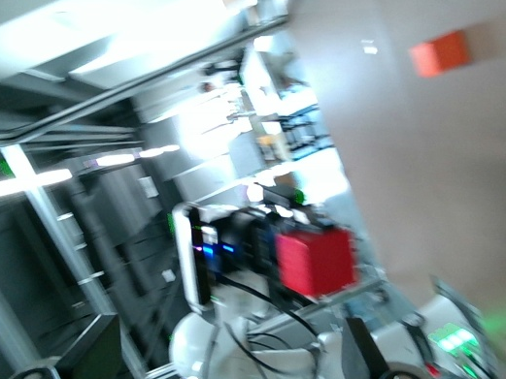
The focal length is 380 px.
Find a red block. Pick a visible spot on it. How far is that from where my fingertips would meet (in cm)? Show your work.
Where the fingertips would meet: at (235, 324), depth ~ 16.4 cm
Red block: at (442, 54), depth ~ 54.6 cm
Ahead = object depth - fingertip depth = 54.6 - 16.4 = 38.2 cm
Right of the fingertips ~ 27.8 cm
Down from the fingertips ~ -25.5 cm
Straight-line distance = sqrt(ahead**2 + right**2 + down**2) = sqrt(38.2**2 + 27.8**2 + (-25.5)**2) = 53.7 cm
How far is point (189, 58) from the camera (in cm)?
144.0
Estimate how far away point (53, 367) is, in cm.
11.4
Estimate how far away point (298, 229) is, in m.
0.321
